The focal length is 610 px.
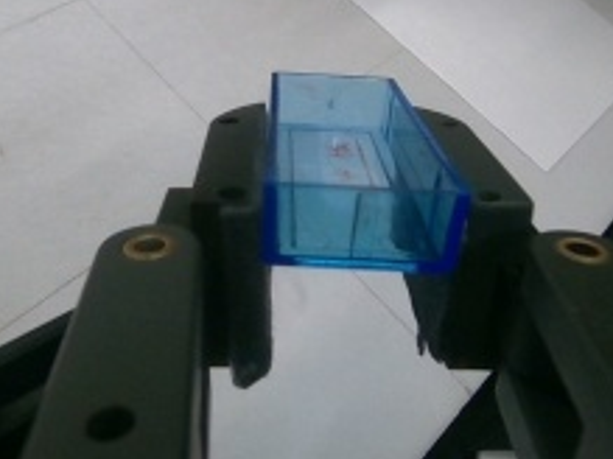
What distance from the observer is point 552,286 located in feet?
0.243

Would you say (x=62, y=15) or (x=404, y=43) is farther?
(x=404, y=43)

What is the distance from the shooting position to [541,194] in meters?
0.237

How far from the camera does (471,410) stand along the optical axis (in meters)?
0.207

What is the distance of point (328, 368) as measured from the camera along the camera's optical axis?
0.185m

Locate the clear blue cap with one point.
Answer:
[356,169]

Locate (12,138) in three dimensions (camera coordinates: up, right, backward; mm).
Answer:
(30, -95, -194)

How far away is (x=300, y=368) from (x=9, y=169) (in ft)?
0.362

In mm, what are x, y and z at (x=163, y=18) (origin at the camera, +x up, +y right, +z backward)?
(82, -55, -232)

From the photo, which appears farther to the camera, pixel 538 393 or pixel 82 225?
pixel 82 225

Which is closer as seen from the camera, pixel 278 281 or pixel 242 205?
pixel 242 205

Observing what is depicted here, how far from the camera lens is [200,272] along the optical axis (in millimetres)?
77

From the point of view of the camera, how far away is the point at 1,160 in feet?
0.621

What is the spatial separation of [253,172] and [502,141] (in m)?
0.177

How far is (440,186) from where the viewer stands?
0.091m

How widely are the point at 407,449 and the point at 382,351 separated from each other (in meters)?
0.030

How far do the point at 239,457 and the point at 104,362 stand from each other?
0.385 ft

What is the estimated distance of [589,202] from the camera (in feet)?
0.794
